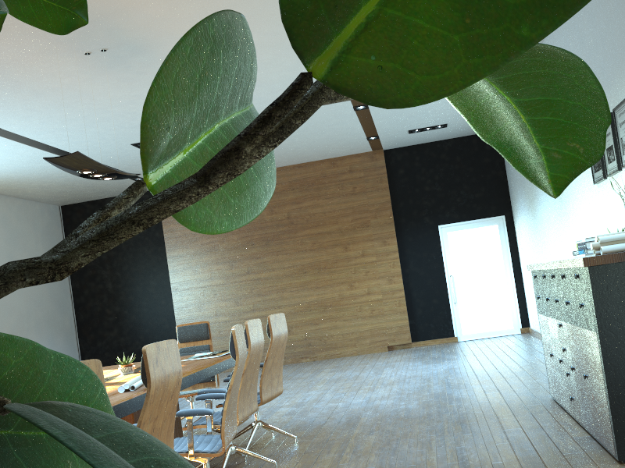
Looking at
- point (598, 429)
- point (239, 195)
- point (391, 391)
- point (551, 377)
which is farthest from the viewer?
point (391, 391)

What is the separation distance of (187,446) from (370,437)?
1923mm

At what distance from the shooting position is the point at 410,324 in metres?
12.7

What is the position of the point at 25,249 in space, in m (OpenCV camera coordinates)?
(-5.17, 0.28, 12.53)

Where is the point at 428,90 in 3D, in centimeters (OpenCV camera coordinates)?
(5, -7, 32)

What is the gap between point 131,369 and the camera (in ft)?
19.4

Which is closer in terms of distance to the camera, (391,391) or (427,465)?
(427,465)

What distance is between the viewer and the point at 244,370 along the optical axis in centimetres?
492

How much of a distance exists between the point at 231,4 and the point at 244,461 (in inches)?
147

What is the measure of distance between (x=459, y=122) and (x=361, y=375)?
4.59 m

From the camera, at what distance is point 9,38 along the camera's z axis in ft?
19.3

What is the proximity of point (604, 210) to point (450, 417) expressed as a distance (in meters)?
2.37

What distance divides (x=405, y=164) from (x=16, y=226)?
23.3ft

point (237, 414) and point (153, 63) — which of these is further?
point (153, 63)

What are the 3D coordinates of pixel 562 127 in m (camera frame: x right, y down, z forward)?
(0.20, -0.08, 0.54)

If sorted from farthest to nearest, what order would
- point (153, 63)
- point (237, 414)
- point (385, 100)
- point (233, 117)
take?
point (153, 63) → point (237, 414) → point (233, 117) → point (385, 100)

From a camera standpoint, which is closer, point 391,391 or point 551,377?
point 551,377

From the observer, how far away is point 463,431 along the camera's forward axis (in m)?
5.38

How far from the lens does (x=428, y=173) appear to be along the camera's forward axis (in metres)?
12.8

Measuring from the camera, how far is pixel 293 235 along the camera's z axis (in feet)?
42.8

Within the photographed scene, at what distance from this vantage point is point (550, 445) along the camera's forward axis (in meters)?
4.60

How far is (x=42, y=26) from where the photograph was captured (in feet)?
4.34

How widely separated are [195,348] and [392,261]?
232 inches
